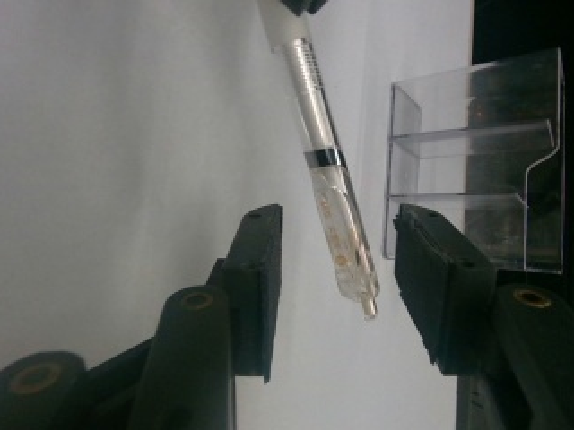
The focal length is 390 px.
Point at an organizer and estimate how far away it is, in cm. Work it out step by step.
Location: (474, 169)
Opposite edges: (390, 160), (562, 160)
Apparent span = 562 - 390 = 172 px
Physical span ≈ 10.1 cm
Depth = focal length · physical span / apparent span = 390 · 10.1 / 172 = 22.9 cm
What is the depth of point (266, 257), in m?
0.075
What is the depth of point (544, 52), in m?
0.227
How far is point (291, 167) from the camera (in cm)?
18.3
